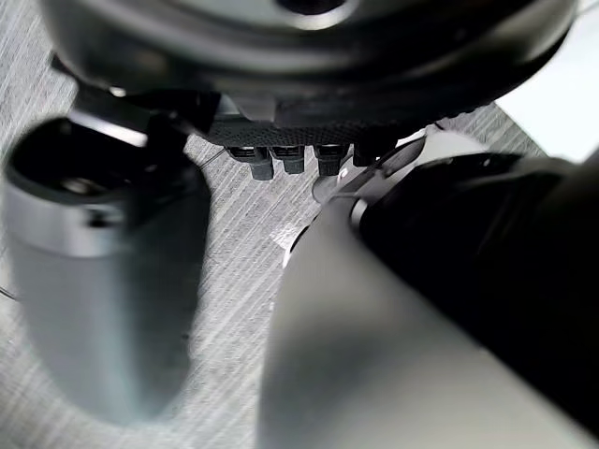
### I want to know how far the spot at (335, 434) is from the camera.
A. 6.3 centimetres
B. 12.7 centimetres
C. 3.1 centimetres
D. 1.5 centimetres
A

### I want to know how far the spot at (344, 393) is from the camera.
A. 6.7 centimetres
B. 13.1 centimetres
A

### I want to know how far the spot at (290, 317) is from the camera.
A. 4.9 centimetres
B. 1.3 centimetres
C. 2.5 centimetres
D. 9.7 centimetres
D

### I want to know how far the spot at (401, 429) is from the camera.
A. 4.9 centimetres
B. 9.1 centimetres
A

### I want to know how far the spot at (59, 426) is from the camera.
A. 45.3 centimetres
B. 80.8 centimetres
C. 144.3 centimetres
B

